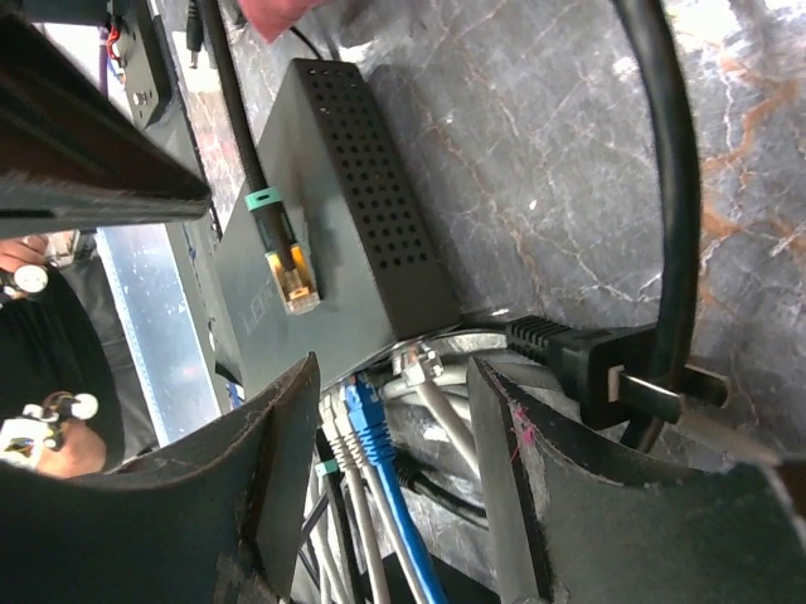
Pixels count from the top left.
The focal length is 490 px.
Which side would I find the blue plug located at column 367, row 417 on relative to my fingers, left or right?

Left.

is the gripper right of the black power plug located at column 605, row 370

No.

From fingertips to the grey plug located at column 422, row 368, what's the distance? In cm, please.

1 cm.

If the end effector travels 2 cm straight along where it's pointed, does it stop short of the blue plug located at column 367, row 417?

No.

